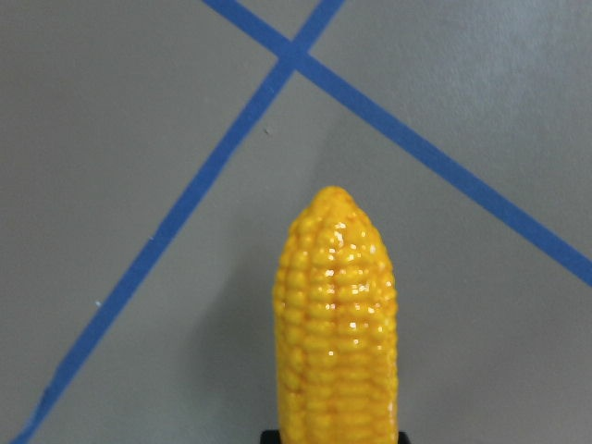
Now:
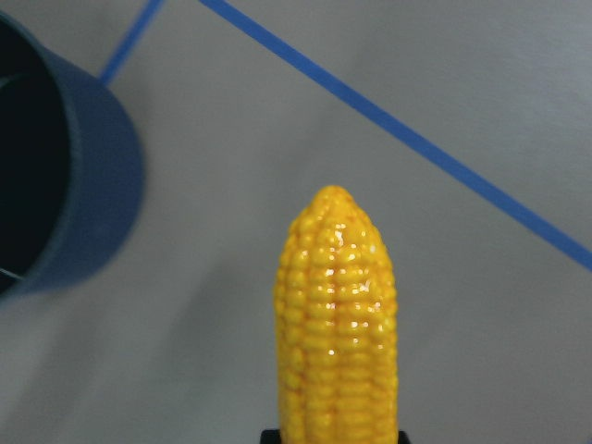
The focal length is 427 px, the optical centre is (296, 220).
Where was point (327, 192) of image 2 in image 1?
moved
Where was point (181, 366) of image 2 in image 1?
out of view
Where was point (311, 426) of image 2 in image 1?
moved
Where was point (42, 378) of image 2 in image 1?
out of view
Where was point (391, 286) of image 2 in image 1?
moved
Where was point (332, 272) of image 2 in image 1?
moved
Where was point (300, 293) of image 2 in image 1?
moved
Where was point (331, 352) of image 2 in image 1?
moved
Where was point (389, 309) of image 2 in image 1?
moved
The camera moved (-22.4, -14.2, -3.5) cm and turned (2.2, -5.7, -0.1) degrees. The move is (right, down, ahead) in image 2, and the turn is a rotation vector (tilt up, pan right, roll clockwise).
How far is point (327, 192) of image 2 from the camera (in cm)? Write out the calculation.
In image 1: it moved, so can't triangulate
Estimated depth ~ 13.7 cm
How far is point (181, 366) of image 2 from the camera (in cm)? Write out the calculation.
In image 1: out of view, so can't triangulate
Estimated depth ~ 29.8 cm
